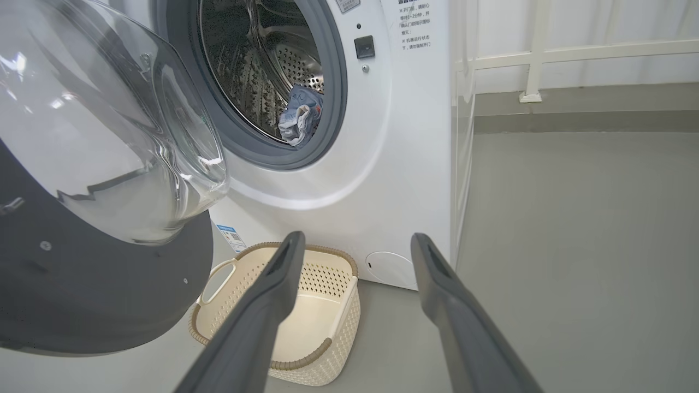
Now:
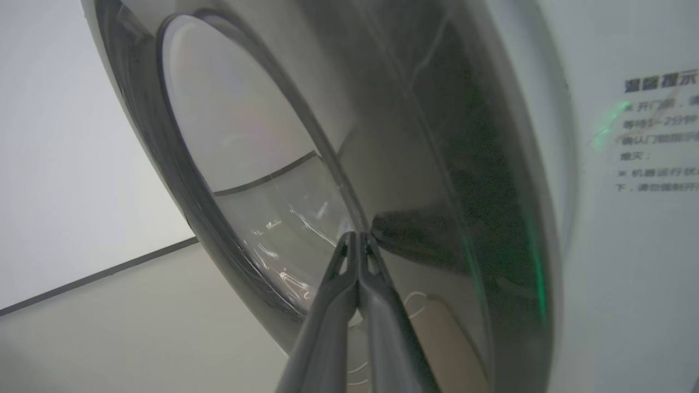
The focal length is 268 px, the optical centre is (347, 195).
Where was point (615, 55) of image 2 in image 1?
out of view
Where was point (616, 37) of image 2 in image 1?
out of view
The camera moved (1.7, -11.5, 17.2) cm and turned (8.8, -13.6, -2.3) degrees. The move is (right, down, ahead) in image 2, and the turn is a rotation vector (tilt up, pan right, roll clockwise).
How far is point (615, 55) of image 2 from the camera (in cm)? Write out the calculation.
Match in image 1: out of view, so can't triangulate
Depth ≈ 8.4 cm
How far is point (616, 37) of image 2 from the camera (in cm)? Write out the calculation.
Match in image 1: out of view, so can't triangulate
Depth ≈ 8.2 cm
